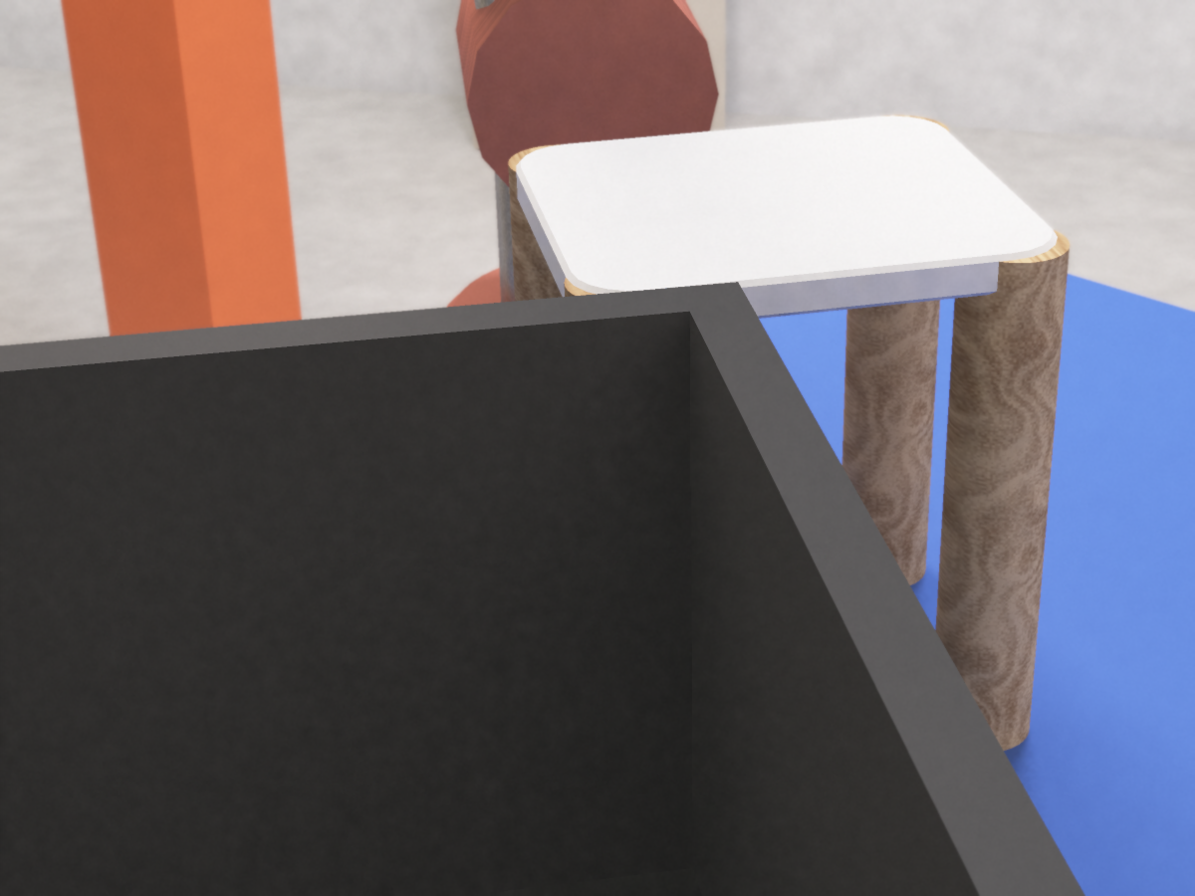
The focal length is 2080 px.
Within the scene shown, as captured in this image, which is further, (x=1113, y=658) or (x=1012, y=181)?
(x=1012, y=181)

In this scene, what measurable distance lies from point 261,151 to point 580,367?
1548 mm

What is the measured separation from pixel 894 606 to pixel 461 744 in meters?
0.136

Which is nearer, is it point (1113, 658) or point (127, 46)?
point (1113, 658)

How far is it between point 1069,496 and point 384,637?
23.2 centimetres

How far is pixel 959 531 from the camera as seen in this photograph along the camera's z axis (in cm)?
41.8

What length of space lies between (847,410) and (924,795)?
25.7 centimetres

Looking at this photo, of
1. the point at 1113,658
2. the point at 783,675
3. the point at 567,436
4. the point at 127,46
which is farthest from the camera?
the point at 127,46

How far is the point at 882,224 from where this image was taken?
403 millimetres

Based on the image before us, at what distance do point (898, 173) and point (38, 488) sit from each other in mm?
186

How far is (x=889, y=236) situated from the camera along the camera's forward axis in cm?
39.8

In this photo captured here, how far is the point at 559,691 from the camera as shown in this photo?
0.379 m

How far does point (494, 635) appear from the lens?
0.371m

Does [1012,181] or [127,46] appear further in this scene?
[1012,181]

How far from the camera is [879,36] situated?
3109 mm

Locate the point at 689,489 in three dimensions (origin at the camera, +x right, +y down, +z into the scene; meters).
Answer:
(0.016, 0.007, 0.364)

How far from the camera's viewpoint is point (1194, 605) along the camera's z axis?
0.487m

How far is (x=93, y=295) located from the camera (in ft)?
8.686

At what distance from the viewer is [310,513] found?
35.4cm

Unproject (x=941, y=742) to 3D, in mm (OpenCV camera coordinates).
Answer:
(39, 34, 238)

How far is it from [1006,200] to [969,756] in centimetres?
20.0

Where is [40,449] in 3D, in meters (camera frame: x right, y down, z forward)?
(-0.091, 0.000, 0.341)

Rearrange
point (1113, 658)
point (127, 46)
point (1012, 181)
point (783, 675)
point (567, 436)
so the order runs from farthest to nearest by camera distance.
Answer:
point (1012, 181)
point (127, 46)
point (1113, 658)
point (567, 436)
point (783, 675)
